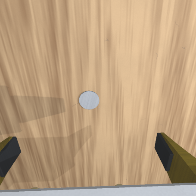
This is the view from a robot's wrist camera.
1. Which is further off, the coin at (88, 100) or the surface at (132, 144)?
I think the surface at (132, 144).
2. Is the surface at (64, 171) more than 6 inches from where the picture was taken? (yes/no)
Yes
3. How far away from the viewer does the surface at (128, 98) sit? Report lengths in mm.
Estimated at 176 millimeters.
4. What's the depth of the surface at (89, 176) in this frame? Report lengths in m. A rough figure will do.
The camera is 0.23 meters from the surface at (89, 176).
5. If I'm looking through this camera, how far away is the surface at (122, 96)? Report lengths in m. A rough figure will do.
It's 0.18 meters away.
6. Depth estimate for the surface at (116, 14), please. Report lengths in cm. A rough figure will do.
Looks like 14 centimeters.
